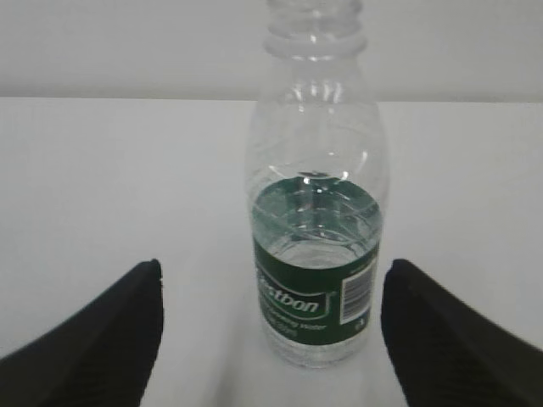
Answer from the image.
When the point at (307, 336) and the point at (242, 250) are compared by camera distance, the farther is the point at (242, 250).
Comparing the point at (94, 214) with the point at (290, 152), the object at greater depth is the point at (290, 152).
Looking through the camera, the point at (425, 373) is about 0.09 meters away.
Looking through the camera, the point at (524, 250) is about 0.26 meters away.
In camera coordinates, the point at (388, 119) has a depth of 0.41 meters.
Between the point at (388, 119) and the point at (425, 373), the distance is 0.35 meters.
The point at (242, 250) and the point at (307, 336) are 0.10 meters apart.
